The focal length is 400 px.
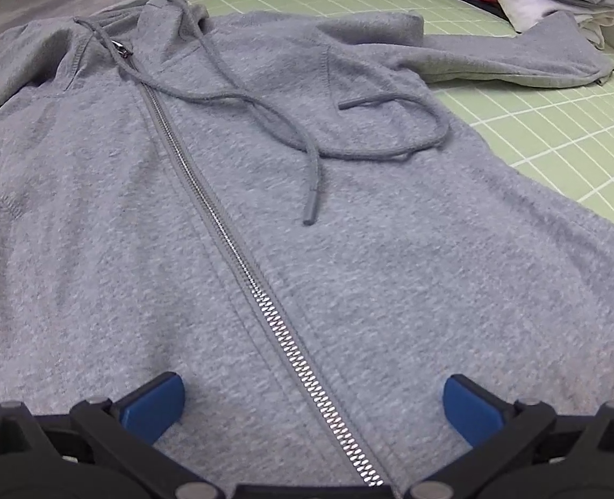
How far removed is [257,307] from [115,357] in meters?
0.064

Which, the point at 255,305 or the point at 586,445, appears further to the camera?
the point at 255,305

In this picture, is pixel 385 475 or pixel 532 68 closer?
pixel 385 475

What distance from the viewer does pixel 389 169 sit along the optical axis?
22.5 cm

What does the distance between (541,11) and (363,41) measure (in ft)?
1.081

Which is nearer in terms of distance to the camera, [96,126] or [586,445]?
[586,445]

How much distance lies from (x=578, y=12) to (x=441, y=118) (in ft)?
1.398

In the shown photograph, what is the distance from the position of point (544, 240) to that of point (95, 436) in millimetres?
214

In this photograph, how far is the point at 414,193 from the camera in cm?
20.9

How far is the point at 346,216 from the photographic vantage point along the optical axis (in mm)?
197

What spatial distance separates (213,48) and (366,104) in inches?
5.22

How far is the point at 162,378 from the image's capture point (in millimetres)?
117

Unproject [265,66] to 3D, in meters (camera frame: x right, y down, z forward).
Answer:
(-0.029, -0.129, 0.261)

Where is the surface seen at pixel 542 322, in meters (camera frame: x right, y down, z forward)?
(0.106, 0.032, 0.156)

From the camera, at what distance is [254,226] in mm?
195

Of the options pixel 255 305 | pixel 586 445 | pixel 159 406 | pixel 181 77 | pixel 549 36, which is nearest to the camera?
pixel 586 445

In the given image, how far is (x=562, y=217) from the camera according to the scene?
0.184 metres

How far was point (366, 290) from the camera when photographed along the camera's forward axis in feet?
0.565

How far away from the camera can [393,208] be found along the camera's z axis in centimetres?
20.4

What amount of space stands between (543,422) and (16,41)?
0.455 m

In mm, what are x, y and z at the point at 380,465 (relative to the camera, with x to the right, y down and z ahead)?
(26, 77, 126)

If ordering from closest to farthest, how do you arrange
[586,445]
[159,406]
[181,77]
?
1. [586,445]
2. [159,406]
3. [181,77]

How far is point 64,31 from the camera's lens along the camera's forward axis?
25.3 centimetres
